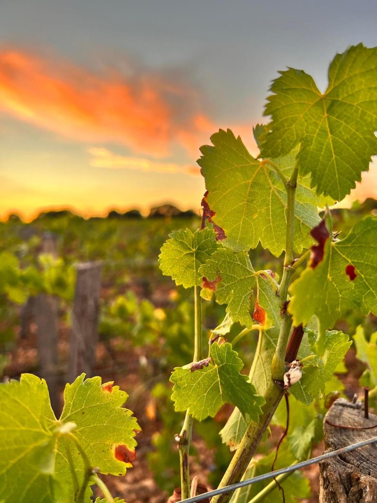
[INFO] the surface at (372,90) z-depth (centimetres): 68.5
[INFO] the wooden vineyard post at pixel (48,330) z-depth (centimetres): 365.9
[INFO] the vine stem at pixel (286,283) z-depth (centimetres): 72.6
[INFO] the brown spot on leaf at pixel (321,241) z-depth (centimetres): 63.5
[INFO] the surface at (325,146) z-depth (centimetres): 70.3
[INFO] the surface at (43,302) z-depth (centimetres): 374.2
